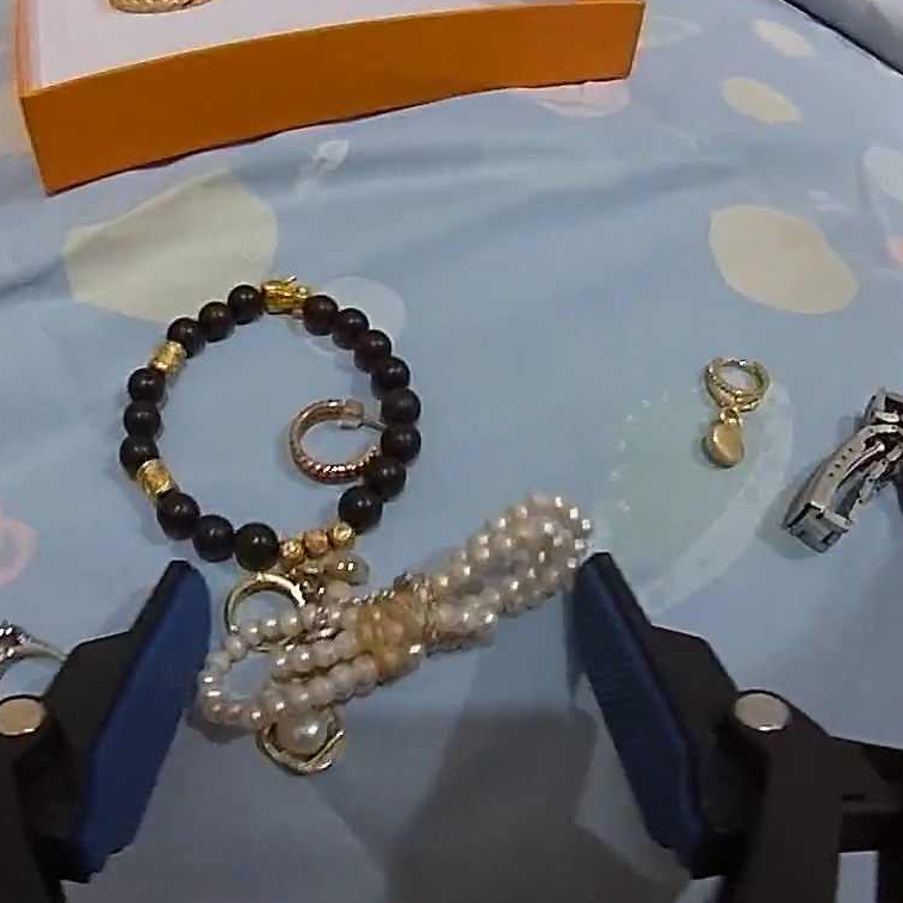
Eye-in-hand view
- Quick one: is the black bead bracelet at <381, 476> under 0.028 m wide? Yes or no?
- No.
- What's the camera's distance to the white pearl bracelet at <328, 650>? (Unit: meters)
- 0.109 m.
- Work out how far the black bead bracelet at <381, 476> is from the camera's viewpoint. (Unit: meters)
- 0.133 m.
